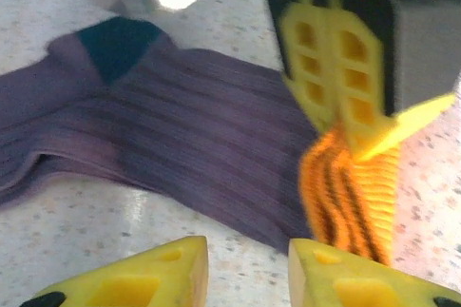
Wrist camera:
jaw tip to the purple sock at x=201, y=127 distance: 3.9 in
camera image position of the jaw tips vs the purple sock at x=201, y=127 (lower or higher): lower
